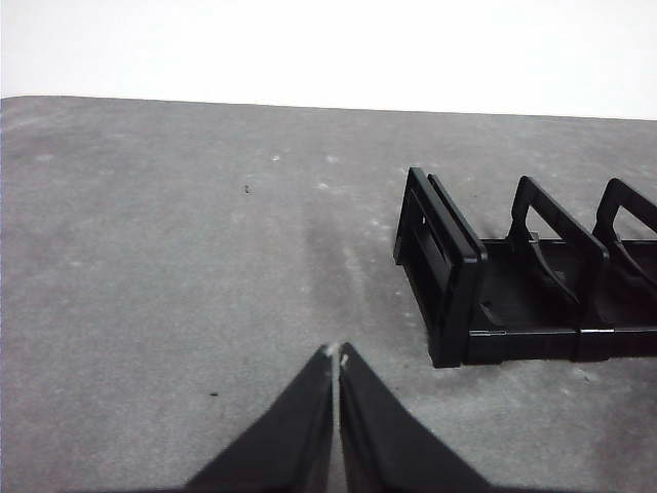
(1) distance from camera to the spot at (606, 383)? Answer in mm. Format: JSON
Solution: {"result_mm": 280}
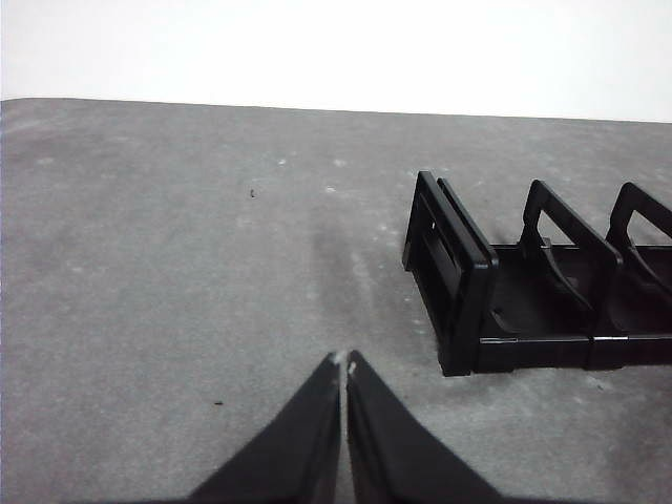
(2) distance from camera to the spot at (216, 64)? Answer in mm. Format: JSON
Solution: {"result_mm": 666}
